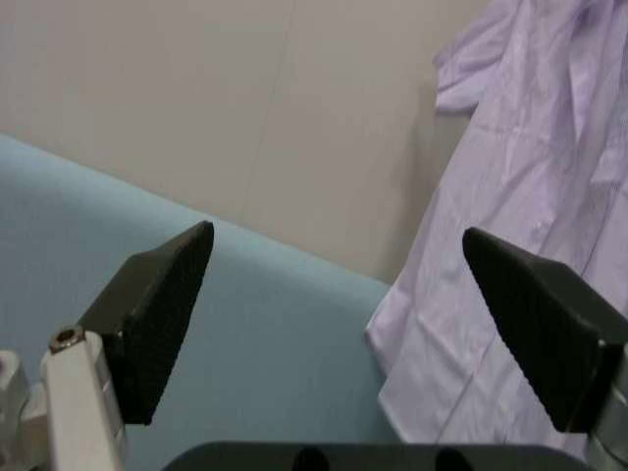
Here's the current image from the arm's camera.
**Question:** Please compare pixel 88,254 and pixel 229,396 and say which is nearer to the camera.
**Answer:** Pixel 88,254

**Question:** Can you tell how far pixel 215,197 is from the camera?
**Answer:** 662 millimeters

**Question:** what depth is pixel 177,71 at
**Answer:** 599 millimeters

